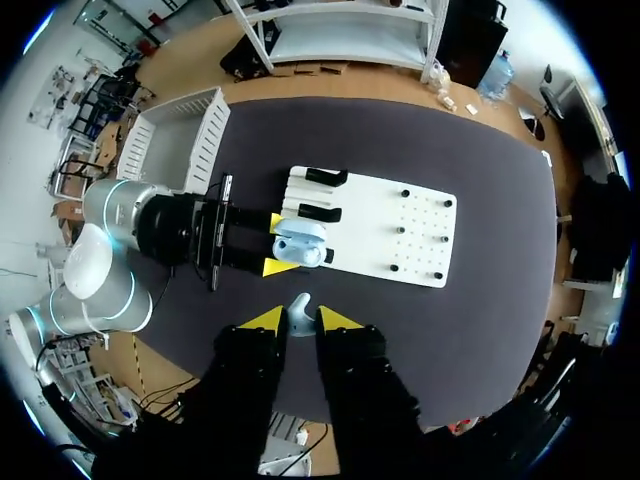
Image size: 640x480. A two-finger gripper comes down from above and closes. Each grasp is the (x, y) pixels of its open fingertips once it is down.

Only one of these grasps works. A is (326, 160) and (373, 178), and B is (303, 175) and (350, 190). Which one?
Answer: B

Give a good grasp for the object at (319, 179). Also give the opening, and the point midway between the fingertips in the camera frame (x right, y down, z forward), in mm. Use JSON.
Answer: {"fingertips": [[303, 179], [351, 178]], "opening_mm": 79, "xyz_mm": [32, -89, 338]}

